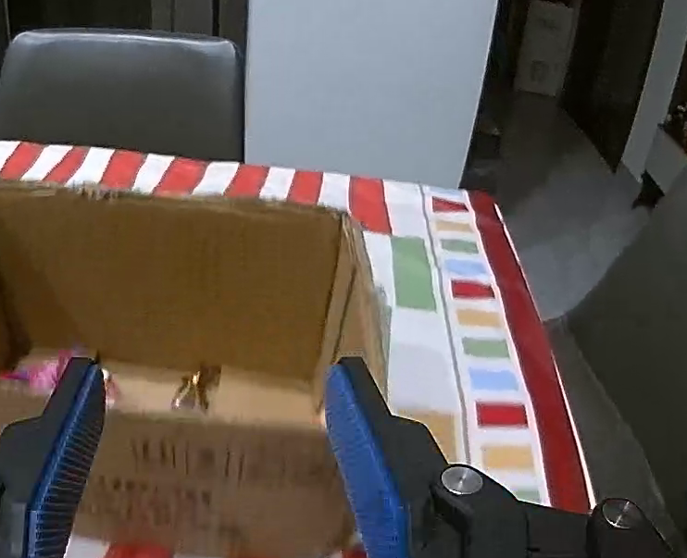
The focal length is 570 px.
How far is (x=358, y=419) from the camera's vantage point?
10.4 cm

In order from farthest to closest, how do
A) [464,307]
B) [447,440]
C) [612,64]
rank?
1. [612,64]
2. [464,307]
3. [447,440]

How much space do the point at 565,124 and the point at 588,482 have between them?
3.05 m

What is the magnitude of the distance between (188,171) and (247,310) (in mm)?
321

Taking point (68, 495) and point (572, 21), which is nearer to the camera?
point (68, 495)

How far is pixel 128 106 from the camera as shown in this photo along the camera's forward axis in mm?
712

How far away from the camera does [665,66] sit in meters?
2.12

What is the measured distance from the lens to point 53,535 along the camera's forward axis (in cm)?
7.4

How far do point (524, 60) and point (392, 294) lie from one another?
3175 mm

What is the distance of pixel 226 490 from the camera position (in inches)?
9.05

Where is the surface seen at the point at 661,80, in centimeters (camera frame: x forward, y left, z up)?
(215.9, -146.9, 80.8)

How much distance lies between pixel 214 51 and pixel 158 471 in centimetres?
62.9

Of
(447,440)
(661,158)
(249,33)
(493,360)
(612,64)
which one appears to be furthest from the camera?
(612,64)

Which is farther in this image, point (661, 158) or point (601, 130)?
point (601, 130)

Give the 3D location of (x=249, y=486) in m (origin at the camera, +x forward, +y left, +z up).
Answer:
(0.226, 0.036, -0.087)

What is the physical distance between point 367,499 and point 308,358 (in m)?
0.29

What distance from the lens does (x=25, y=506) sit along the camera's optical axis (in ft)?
0.23

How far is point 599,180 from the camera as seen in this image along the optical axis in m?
2.51

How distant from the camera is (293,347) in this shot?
14.87 inches

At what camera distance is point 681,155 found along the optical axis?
1.96 m

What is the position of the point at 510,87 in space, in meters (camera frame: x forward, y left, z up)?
(3.333, -1.086, 1.145)

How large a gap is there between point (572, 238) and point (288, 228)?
1982 mm

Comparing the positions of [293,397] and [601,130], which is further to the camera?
[601,130]
